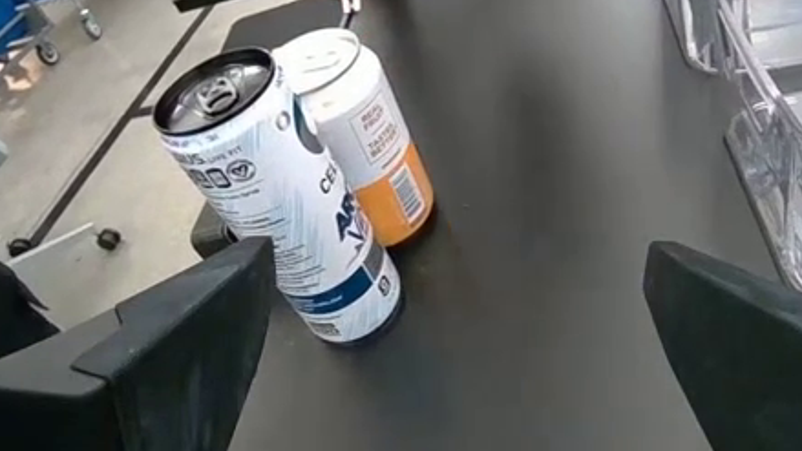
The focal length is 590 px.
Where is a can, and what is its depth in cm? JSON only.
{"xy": [240, 136], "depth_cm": 23.1}
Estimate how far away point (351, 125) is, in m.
0.303
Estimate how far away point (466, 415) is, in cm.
28.2
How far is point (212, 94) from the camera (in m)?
0.247
